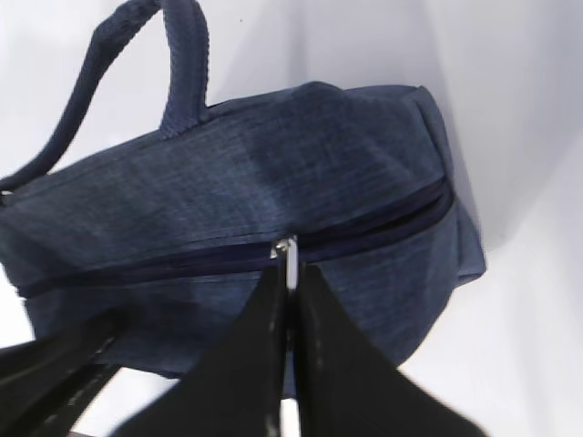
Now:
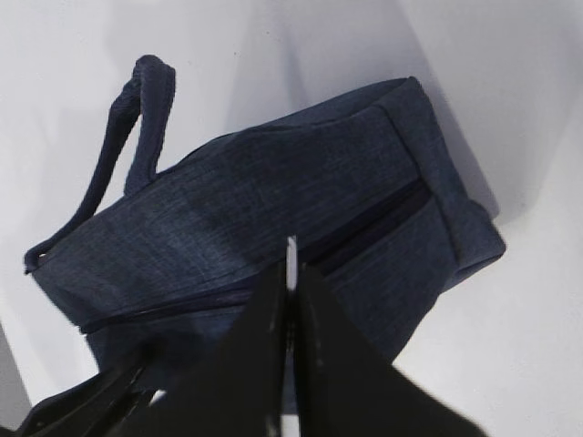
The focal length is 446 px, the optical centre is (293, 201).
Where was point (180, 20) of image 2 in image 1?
out of view
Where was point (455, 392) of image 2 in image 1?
hidden
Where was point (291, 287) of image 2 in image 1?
on the gripper
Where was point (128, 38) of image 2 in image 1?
out of view
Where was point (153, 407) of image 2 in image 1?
on the gripper
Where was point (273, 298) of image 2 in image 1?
on the gripper
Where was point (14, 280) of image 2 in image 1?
out of view
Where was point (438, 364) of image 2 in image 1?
hidden
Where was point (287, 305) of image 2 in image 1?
on the gripper
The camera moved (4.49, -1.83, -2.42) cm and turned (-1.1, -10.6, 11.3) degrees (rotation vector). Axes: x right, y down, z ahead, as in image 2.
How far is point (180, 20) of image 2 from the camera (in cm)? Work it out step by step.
Same point in image 1: out of view, so can't triangulate
Depth by eye: about 39.5 cm
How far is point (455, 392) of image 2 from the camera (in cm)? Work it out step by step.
Same point in image 1: hidden, so can't triangulate
Depth by eye: about 35.4 cm
